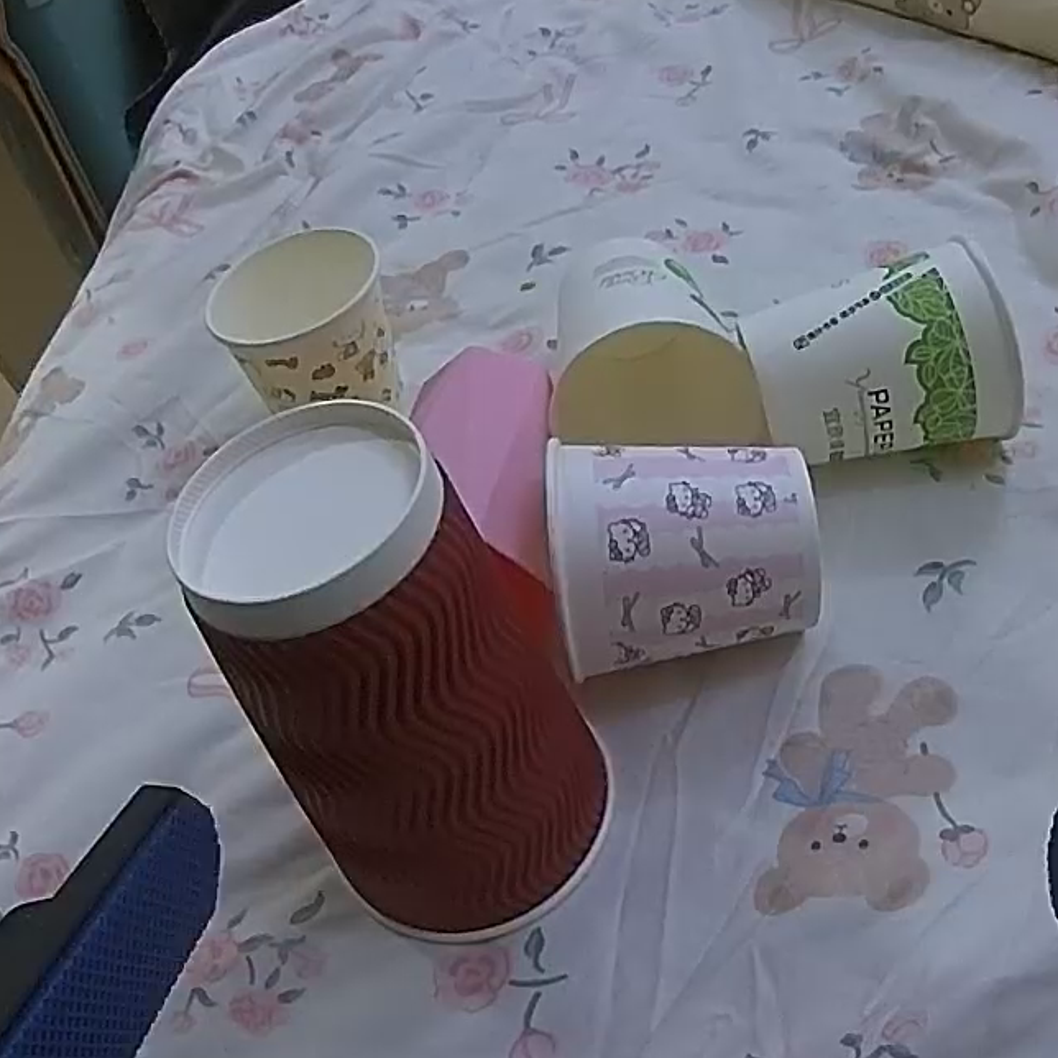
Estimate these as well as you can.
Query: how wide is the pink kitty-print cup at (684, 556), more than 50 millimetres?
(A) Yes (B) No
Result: A
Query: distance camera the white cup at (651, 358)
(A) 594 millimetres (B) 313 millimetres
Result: B
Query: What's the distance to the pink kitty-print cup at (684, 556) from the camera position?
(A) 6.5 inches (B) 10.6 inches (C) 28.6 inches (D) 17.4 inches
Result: B
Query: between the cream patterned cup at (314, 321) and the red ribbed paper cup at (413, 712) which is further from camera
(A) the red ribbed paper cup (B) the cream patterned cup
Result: B
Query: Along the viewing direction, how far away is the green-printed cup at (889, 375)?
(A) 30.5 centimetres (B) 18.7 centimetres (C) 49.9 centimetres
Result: A
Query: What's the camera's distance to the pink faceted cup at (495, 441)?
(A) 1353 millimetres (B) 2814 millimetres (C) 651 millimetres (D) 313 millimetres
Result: D
